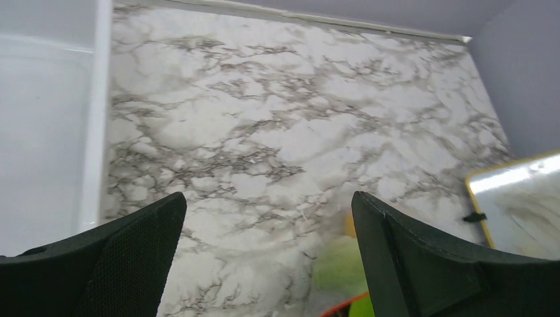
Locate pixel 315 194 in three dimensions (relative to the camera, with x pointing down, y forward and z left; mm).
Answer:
(54, 478, -55)

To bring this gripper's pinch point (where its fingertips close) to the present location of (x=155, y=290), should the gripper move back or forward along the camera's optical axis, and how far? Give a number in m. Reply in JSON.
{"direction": "back", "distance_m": 0.037}

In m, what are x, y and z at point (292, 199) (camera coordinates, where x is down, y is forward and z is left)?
(0.061, 0.463, -0.017)

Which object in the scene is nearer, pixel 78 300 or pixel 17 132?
pixel 78 300

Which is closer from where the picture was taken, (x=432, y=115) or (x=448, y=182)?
(x=448, y=182)

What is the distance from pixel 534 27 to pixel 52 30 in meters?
0.967

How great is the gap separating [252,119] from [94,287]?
42.8 cm

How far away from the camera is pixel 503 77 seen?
734 millimetres

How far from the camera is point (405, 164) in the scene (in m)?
0.563

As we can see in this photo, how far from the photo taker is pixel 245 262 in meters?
0.408

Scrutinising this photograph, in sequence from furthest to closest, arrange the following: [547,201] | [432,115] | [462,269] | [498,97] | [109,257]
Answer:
1. [498,97]
2. [432,115]
3. [547,201]
4. [109,257]
5. [462,269]

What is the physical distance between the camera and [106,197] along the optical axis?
1.248ft

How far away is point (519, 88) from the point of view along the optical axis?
2.306 feet

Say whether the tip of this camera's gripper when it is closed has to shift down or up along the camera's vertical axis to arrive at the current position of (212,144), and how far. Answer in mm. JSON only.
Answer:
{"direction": "up", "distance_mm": 47}

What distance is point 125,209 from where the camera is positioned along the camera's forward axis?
38.2 centimetres

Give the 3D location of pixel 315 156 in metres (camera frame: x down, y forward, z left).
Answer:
(-0.009, 0.504, -0.057)

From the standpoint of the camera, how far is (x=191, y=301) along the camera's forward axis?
0.370 meters

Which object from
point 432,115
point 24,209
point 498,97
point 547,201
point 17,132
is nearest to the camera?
point 24,209

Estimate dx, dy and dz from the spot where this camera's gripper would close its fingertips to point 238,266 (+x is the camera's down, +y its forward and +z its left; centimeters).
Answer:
(12.9, 25.3, 5.6)

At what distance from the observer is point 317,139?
0.518 m

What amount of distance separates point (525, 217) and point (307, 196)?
1.322 feet

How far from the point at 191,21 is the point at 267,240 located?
412 mm

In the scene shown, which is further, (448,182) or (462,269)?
(448,182)

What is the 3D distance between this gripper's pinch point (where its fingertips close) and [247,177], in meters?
0.306

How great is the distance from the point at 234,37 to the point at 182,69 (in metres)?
0.124

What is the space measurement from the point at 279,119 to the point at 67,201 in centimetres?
33.2

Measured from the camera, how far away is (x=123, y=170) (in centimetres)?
39.8
